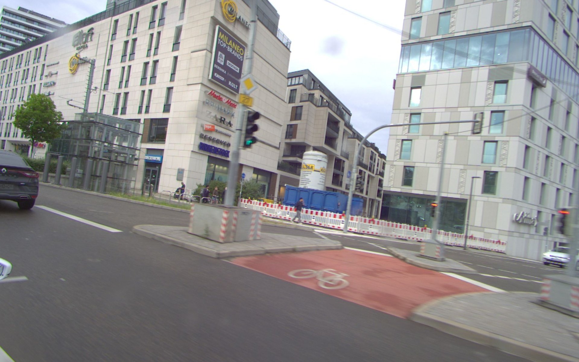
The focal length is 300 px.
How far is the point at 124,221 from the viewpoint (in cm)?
907

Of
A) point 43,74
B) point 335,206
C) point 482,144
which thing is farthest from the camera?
point 43,74

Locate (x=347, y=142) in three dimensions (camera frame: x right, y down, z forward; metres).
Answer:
(13.49, -10.74, 70.77)

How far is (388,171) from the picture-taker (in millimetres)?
33946

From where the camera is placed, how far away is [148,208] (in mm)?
13683

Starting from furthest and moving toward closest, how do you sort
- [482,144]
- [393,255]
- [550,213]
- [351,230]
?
1. [550,213]
2. [482,144]
3. [351,230]
4. [393,255]

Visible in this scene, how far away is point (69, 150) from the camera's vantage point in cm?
1893

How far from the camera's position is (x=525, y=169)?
96.4ft

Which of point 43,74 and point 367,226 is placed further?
point 43,74

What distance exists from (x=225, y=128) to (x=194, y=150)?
5.04m

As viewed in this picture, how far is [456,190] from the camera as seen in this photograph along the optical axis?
3019 centimetres

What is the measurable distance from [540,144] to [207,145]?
33829 millimetres

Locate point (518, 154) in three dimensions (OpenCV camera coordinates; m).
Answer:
(21.38, -3.12, 27.90)

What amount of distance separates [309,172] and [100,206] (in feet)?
62.0

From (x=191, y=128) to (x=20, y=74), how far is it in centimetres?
5273

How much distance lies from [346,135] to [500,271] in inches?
2169

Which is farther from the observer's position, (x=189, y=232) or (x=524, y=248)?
(x=524, y=248)

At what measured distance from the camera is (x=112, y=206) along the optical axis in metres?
12.2

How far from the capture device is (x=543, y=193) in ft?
104

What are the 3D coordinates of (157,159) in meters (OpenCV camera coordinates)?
(-14.01, -2.96, 31.28)

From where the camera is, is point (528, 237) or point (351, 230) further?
point (528, 237)

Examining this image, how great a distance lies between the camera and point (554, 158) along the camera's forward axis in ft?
106

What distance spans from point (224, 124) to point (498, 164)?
1083 inches
